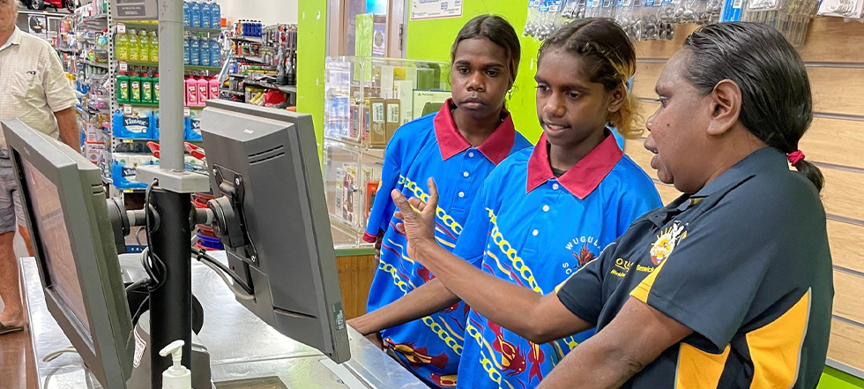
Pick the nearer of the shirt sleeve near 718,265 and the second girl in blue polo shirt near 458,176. The shirt sleeve is the nearer one.
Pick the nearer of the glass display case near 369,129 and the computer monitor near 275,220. The computer monitor is the nearer one.
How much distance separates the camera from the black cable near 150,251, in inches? The black cable near 150,251 sits about 56.5 in away.
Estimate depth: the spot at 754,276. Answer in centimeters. 125.2 cm.
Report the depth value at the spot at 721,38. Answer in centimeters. It's about 133.5 cm away.
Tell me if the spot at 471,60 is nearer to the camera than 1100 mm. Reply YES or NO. NO
